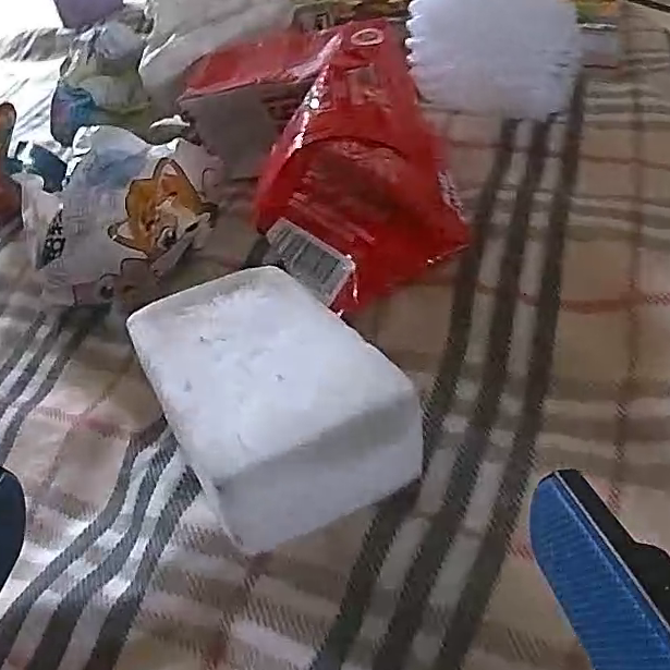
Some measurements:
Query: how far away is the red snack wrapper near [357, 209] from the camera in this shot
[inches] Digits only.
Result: 7.6
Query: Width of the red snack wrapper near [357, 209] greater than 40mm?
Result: Yes.
